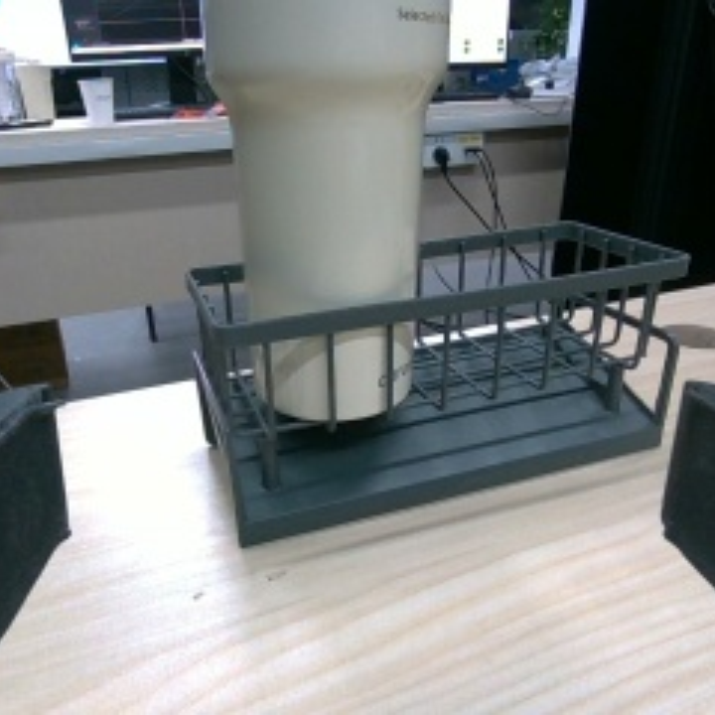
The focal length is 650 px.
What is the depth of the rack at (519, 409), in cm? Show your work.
Real span ≈ 13.8 cm
Edge pixels: (432, 242), (463, 493)
Span in pixels = √((463 − 432)² + (493 − 242)²) = 253 px
Depth = focal length × real span ÷ span in pixels = 650 × 13.8 ÷ 253 = 35.5 cm
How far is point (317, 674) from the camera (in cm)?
22.4
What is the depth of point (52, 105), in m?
1.732
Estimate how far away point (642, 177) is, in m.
1.424
